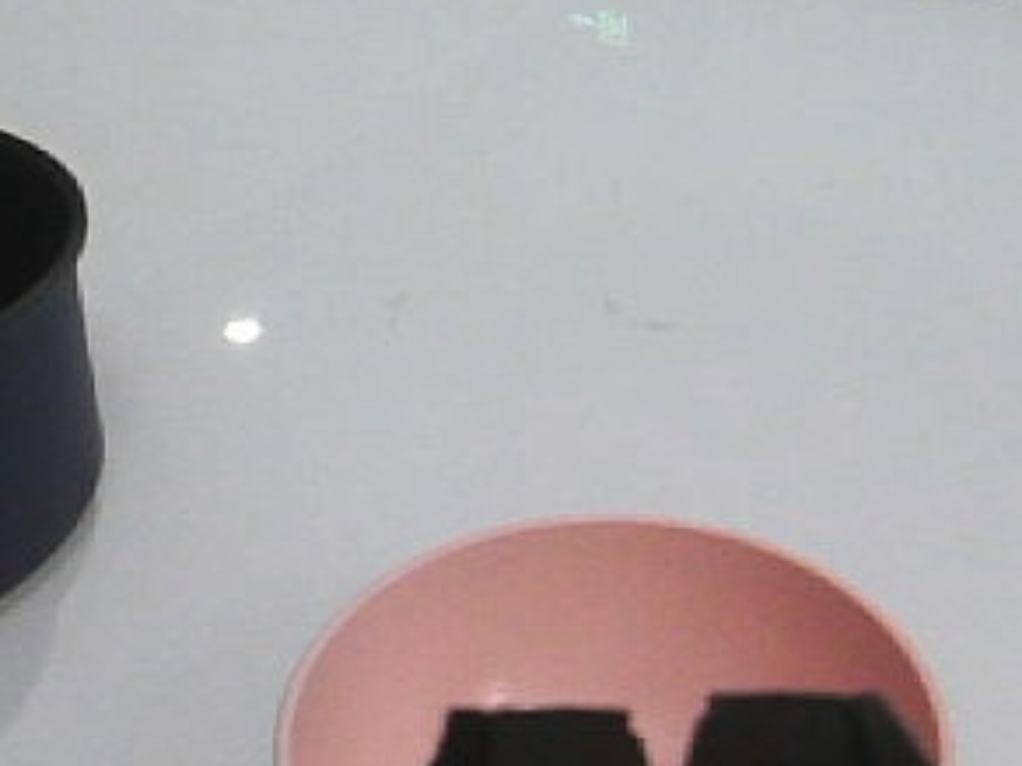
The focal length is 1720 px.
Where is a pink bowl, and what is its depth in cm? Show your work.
Position in the image: (572, 617)
Edges: (278, 758), (876, 609)
Apparent size = sqrt((876 - 278)^2 + (758 - 609)^2) = 616 px
Real size: about 13.4 cm
Depth = focal length * real size / apparent size = 1720 * 13.4 / 616 = 37.4 cm
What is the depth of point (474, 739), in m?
0.10
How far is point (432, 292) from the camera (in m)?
0.61
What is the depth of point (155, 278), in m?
0.61
